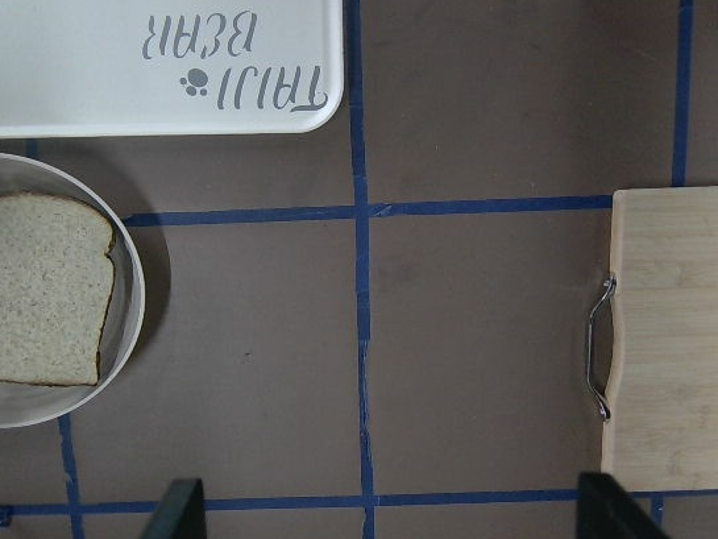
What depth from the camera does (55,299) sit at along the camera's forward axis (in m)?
0.450

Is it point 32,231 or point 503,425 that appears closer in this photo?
point 32,231

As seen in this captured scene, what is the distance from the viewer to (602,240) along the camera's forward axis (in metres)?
0.468

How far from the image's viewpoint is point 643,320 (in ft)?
1.520

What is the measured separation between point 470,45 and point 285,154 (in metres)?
0.155

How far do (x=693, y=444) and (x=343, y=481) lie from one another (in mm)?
276

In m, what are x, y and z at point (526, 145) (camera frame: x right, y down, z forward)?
(0.123, -0.091, 0.456)

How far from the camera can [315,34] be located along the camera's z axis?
0.438 metres

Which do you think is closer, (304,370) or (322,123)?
(322,123)

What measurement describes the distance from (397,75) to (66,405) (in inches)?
13.77

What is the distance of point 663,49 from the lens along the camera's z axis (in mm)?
446

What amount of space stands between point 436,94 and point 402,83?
0.086 feet

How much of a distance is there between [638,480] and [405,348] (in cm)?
21.0

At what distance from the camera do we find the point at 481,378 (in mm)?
486

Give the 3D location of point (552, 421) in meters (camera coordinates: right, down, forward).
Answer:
(0.154, 0.121, 0.493)

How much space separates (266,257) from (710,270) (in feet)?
1.080

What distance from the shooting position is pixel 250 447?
1.617 ft

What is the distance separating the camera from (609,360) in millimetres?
483

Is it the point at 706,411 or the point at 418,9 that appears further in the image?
the point at 706,411

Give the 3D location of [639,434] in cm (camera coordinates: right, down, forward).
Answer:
(21.7, 12.7, 48.0)

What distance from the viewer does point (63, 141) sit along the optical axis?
45.2 centimetres
